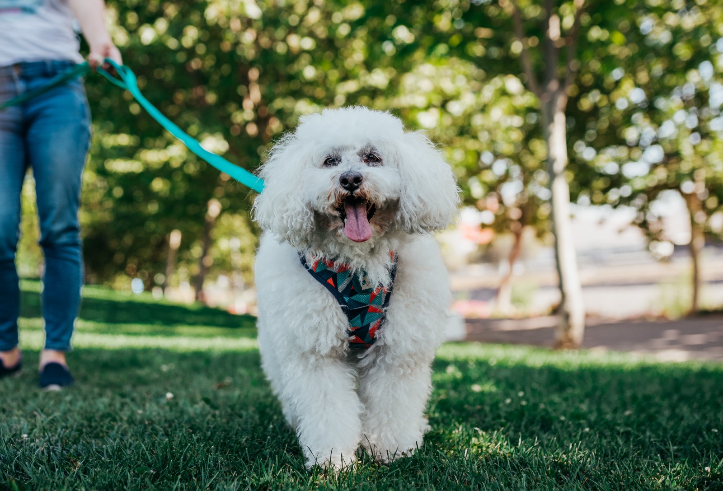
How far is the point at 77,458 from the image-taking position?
6.89 ft

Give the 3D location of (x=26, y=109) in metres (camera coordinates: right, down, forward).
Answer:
(-2.06, -0.83, 3.30)

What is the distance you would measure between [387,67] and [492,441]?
31.5 feet

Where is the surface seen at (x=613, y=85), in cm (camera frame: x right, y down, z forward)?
(565, -358, 1199)

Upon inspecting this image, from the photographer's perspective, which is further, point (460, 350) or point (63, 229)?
point (460, 350)

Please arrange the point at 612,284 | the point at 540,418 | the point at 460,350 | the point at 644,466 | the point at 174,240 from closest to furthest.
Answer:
the point at 644,466 < the point at 540,418 < the point at 460,350 < the point at 174,240 < the point at 612,284

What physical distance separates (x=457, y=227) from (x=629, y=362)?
4774mm

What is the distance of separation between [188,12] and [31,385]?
8769 millimetres

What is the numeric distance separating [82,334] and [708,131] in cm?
1468

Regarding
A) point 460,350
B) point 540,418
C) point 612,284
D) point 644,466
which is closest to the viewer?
point 644,466

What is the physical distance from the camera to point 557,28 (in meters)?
8.21

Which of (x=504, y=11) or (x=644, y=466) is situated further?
(x=504, y=11)

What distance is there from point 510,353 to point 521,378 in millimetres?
2838

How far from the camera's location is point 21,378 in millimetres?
3652

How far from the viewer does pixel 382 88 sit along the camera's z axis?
10.9 m

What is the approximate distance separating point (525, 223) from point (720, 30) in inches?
380

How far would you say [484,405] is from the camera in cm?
326

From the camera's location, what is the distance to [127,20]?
10.5m

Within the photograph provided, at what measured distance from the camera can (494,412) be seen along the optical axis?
123 inches

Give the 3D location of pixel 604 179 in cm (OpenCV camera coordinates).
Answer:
(604, -164, 1330)

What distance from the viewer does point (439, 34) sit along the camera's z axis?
7781 mm

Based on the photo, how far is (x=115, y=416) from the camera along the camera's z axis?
2.76 metres
